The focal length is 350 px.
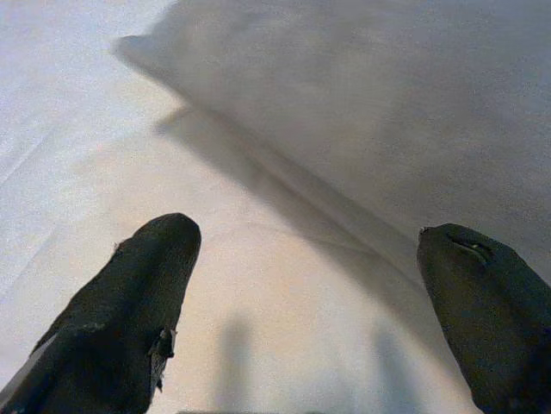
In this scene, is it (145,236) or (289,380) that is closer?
(145,236)

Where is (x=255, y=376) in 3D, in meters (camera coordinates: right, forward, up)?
(-0.013, 0.183, -0.088)

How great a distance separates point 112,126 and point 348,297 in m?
0.259

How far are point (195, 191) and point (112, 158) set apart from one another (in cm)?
8.9

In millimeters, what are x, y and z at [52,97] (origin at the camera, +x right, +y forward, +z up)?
(-242, 367, 117)

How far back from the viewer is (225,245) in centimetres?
23.0

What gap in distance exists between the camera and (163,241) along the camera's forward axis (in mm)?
81

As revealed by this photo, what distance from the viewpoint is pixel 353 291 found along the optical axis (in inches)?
7.93

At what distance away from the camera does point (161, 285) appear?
7.3cm

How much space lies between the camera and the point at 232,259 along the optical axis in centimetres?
22.3

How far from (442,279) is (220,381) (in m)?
0.140

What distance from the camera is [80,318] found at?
0.059 meters

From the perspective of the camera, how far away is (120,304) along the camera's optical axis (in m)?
0.062

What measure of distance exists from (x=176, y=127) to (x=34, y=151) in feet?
0.450

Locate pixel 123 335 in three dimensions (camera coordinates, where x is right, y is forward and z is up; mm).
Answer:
(-27, 61, -22)

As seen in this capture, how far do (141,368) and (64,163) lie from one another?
0.290 metres

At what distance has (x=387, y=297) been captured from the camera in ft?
0.644

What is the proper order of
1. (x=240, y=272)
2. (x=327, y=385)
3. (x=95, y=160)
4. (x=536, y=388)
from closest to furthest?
(x=536, y=388)
(x=327, y=385)
(x=240, y=272)
(x=95, y=160)

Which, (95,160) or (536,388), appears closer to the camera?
(536,388)

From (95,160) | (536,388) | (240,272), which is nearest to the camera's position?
(536,388)

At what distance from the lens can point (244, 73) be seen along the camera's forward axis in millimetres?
171

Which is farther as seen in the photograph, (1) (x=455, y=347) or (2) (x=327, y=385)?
(2) (x=327, y=385)

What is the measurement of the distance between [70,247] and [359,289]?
0.198m
